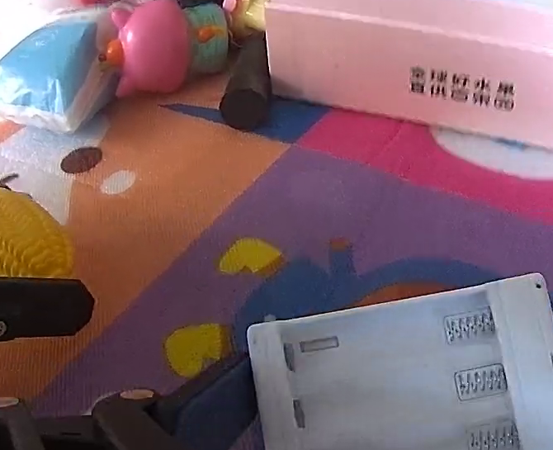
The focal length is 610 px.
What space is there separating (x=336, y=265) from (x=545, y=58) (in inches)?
4.78

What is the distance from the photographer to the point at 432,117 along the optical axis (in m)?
0.276

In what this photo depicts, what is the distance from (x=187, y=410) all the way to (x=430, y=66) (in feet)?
0.664

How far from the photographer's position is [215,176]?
0.886ft

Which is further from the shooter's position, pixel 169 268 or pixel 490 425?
pixel 169 268

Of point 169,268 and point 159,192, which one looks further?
point 159,192

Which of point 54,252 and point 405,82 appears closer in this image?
point 54,252

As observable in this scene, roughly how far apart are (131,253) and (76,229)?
0.034 m

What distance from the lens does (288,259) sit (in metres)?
0.227

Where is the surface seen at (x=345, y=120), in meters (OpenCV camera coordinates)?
(0.032, -0.050, 0.293)

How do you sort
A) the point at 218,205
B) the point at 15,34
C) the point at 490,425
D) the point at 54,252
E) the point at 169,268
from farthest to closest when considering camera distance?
1. the point at 15,34
2. the point at 218,205
3. the point at 169,268
4. the point at 54,252
5. the point at 490,425

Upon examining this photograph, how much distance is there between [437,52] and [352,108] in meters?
0.056

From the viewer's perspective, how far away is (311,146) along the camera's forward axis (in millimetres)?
280

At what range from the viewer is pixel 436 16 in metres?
0.245

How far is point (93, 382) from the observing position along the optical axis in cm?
19.6

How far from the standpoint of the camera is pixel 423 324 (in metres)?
0.133

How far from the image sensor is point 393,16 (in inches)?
10.00

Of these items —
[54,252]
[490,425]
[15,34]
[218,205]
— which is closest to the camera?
[490,425]

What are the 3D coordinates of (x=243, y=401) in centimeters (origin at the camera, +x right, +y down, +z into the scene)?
(-0.8, 3.7, 12.6)

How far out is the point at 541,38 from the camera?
0.746 ft

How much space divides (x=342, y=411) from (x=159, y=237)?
137 mm

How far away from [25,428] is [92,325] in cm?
13.4

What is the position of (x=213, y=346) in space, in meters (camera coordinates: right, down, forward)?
(-0.022, 0.040, 0.201)
